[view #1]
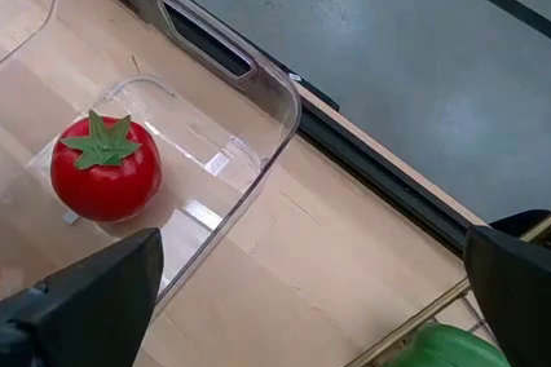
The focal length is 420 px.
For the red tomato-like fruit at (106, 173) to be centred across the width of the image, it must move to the right.
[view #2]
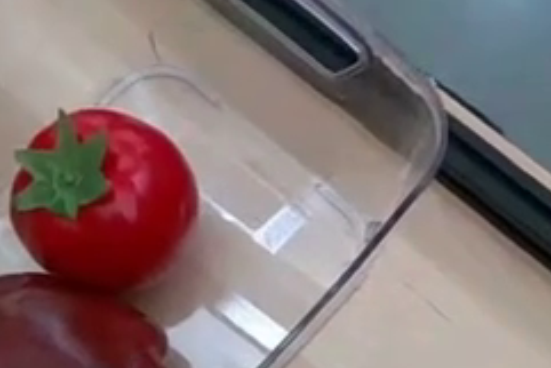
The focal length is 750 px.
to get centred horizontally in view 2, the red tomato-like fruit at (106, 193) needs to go right.
